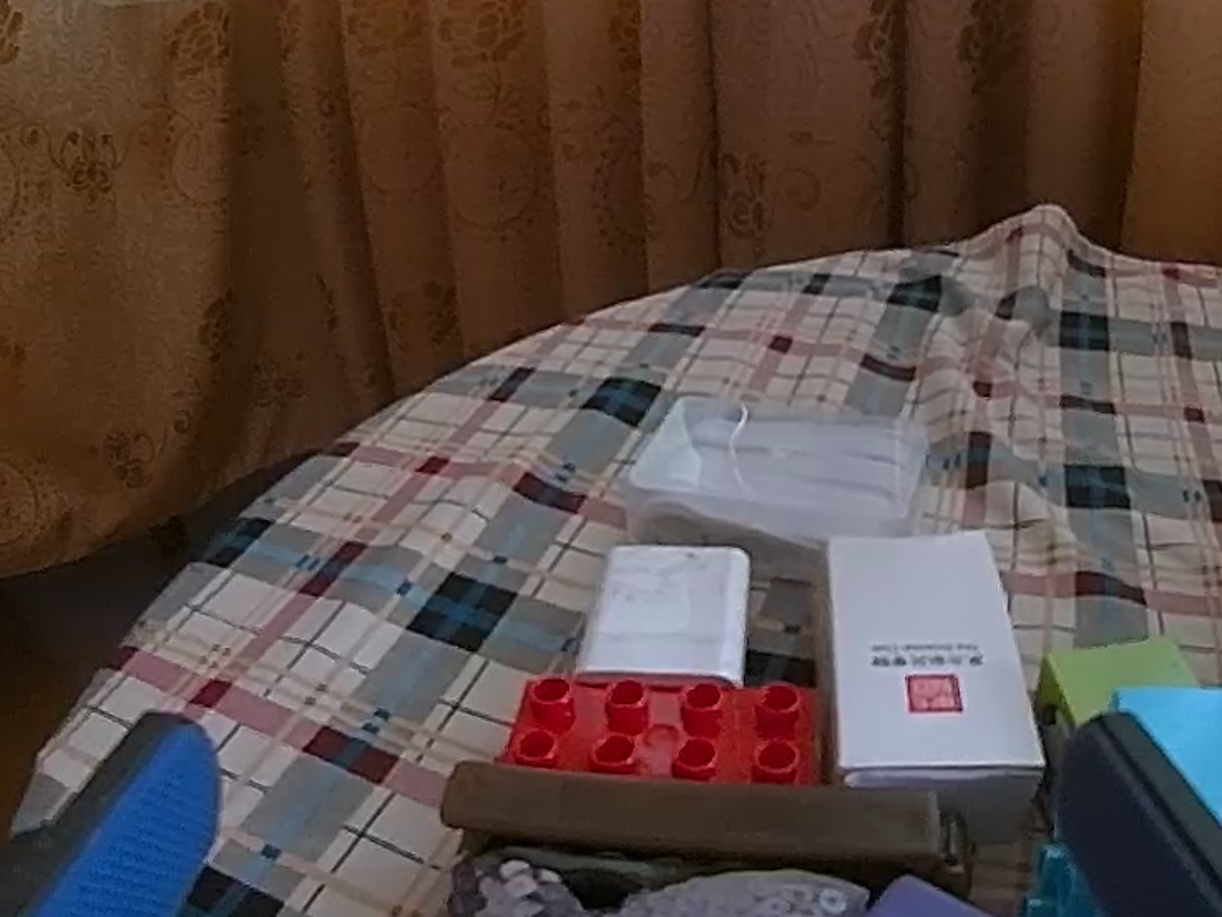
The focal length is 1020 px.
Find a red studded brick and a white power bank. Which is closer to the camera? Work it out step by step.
Red studded brick: at (666, 730), depth ≈ 20.0 cm
White power bank: at (669, 613), depth ≈ 22.9 cm
Comparison: 20.0 < 22.9
Closer to the camera: red studded brick
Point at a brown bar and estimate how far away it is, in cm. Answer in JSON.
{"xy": [708, 818], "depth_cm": 17.2}
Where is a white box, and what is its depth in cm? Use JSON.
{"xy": [932, 660], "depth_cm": 20.2}
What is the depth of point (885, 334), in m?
0.373
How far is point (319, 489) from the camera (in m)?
0.303
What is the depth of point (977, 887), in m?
0.179
